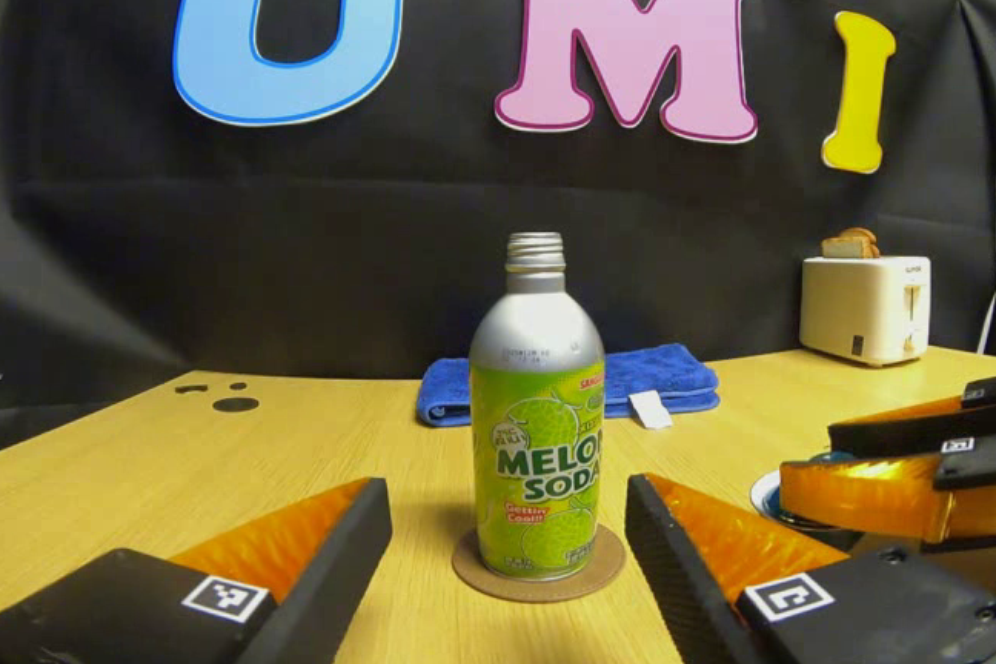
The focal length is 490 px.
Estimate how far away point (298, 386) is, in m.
0.484
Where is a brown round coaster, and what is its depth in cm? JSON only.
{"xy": [607, 551], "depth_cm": 20.4}
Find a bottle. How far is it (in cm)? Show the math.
Pixel: (540, 346)
Opposite edges: (470, 408), (603, 404)
Apparent span = sqrt((603 - 470)^2 + (408 - 404)^2) = 133 px
True span: about 5.4 cm
Distance = focal length * true span / apparent span = 490 * 5.4 / 133 = 19.9 cm
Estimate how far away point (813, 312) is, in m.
0.562
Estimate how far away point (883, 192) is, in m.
0.577
